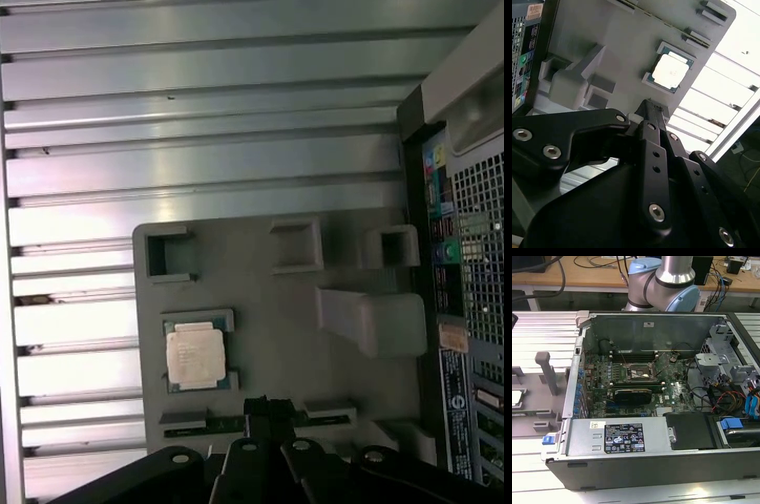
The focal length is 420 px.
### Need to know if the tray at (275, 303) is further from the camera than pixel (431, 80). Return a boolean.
True

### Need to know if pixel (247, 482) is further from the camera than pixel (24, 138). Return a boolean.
False

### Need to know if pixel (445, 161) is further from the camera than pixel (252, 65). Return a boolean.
False

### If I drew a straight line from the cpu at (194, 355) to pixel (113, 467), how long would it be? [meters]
0.116 metres

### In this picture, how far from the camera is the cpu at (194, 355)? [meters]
0.308 metres

